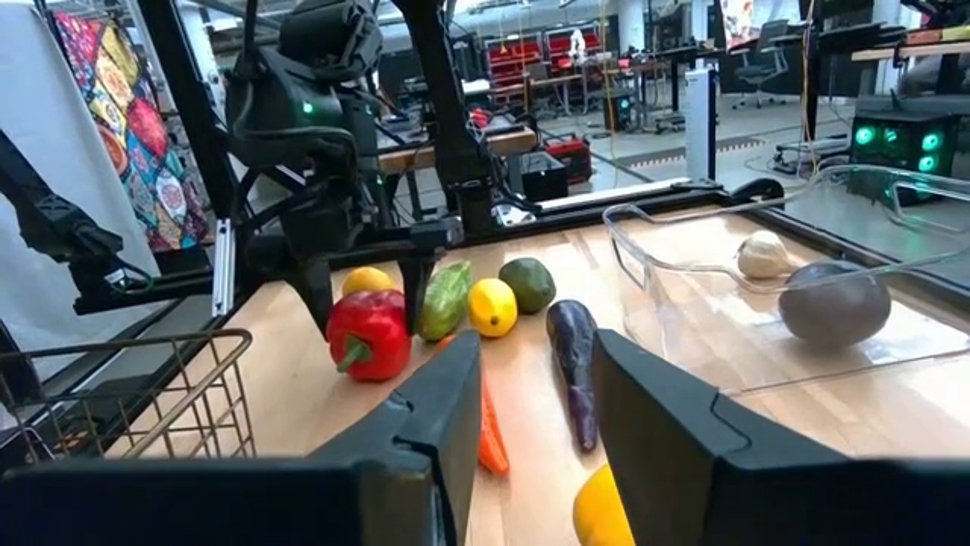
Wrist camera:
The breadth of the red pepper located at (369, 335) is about 0.070 m.
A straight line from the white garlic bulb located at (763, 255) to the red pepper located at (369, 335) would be 0.384 m long.
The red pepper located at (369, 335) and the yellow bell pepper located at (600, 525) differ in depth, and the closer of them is the yellow bell pepper.
